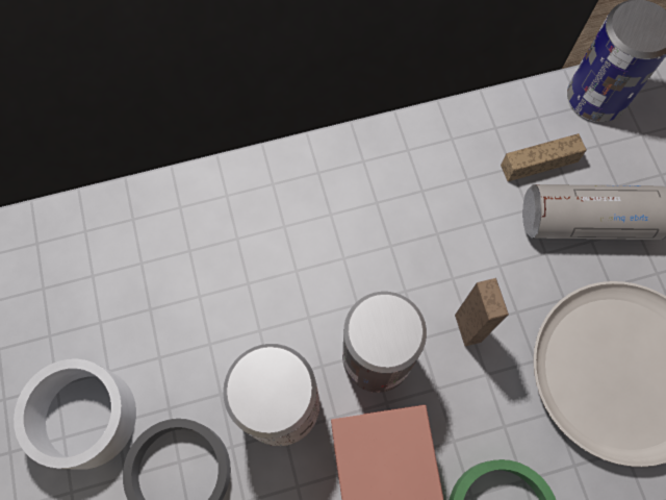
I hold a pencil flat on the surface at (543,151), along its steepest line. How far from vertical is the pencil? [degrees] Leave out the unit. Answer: 90
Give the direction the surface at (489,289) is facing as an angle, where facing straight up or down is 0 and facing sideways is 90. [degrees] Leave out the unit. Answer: 0
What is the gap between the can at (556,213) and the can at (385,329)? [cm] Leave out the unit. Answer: 15.9
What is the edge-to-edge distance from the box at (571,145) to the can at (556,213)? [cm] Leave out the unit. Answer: 2.1
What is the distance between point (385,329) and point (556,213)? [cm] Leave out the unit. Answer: 22.5
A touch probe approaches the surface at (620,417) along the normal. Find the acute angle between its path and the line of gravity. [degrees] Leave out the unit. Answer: 0
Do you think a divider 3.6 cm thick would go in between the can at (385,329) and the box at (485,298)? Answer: yes
